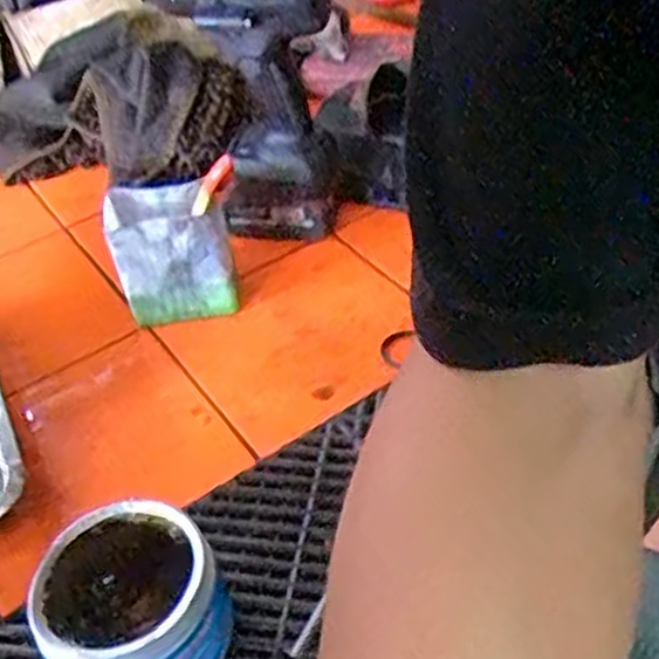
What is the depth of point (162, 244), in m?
0.706
